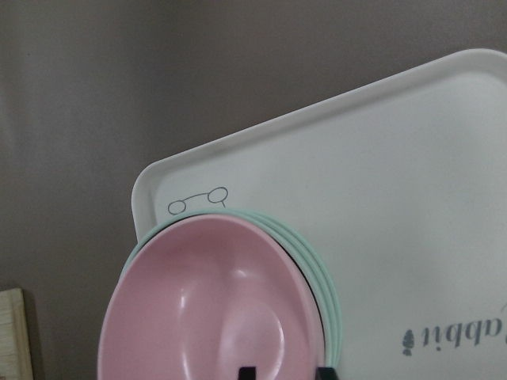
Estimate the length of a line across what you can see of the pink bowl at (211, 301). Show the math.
Real size ≈ 12.4 cm
Edges: (112, 297), (312, 297)
Size in the image = 312 - 112 = 200 px
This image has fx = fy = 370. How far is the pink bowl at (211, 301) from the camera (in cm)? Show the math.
Distance from the camera = focal length × real size / size in the image = 370 × 12.4 / 200 = 22.9 cm
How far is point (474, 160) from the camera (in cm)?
23.5
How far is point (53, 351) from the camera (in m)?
0.37
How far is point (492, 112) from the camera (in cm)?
23.3
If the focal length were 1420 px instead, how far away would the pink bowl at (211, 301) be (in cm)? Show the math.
Distance from the camera = focal length × real size / size in the image = 1420 × 12.4 / 200 = 88.0 cm
